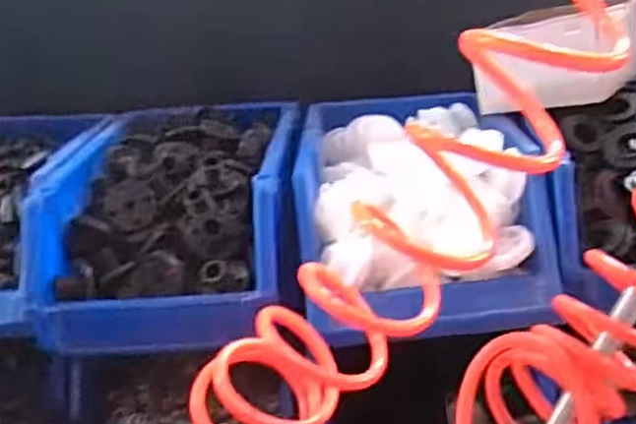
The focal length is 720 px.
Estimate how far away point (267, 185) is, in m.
0.621
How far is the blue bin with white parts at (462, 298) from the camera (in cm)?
66.8
